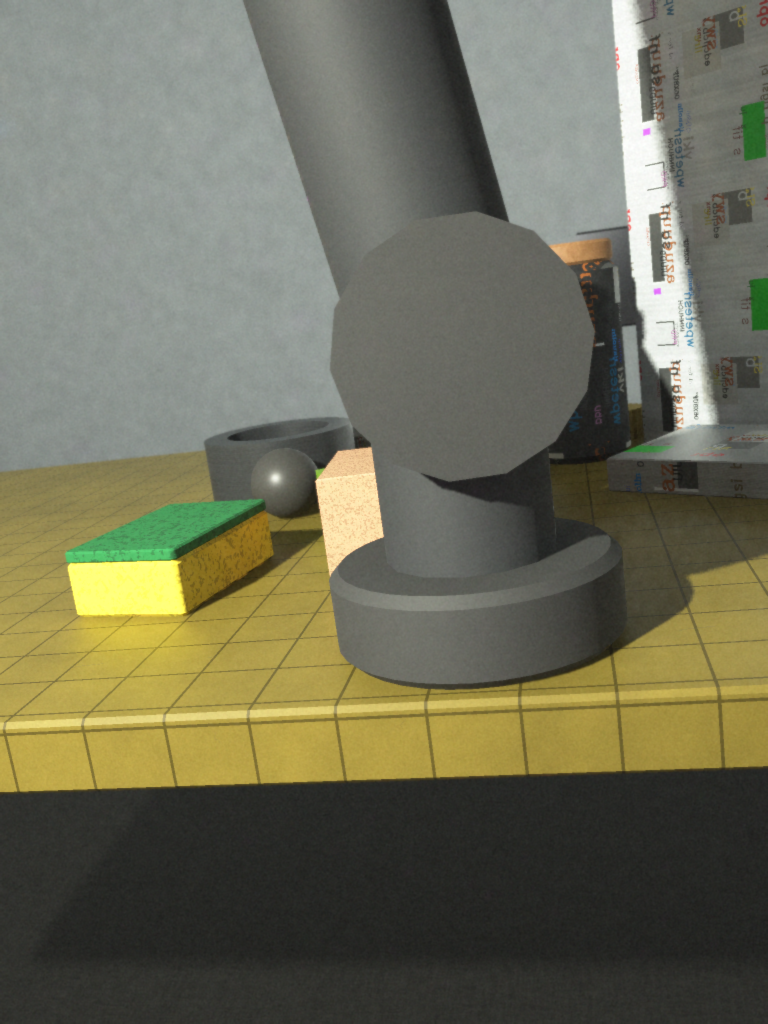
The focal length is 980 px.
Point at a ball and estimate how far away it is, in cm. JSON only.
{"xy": [285, 482], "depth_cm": 62.7}
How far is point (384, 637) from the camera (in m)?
0.349
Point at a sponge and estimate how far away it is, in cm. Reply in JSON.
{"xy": [169, 559], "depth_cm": 46.3}
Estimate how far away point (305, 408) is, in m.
3.591
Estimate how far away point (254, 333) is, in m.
3.568
